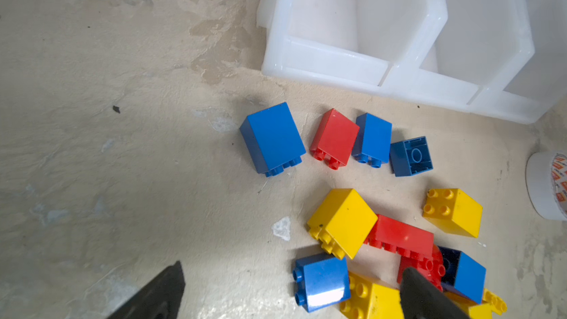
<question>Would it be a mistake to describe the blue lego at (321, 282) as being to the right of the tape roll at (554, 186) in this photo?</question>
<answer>yes</answer>
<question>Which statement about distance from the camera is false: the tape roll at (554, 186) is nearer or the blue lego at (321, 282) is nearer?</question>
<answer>the tape roll is nearer</answer>
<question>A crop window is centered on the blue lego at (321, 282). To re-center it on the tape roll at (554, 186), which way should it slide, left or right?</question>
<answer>right</answer>
